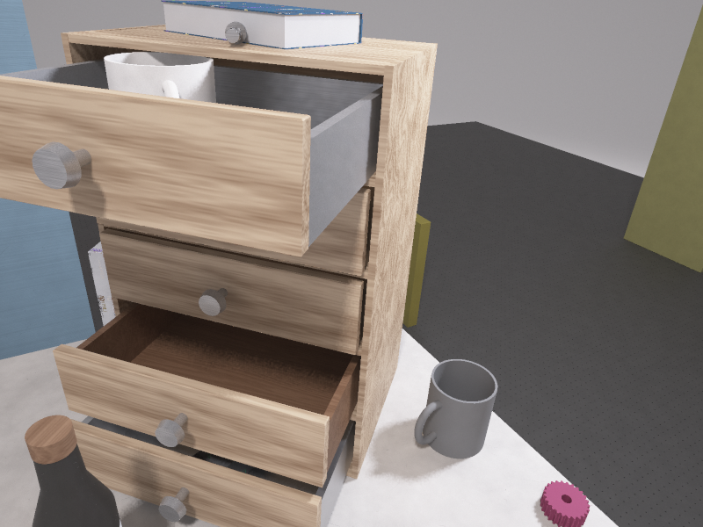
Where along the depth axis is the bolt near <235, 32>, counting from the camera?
around 44.3 centimeters

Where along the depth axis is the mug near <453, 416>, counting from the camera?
around 62.7 centimeters

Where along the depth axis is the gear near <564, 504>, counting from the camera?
around 58.4 centimeters

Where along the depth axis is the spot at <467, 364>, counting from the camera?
around 68.3 centimeters

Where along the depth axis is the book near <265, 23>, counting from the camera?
around 46.2 centimeters

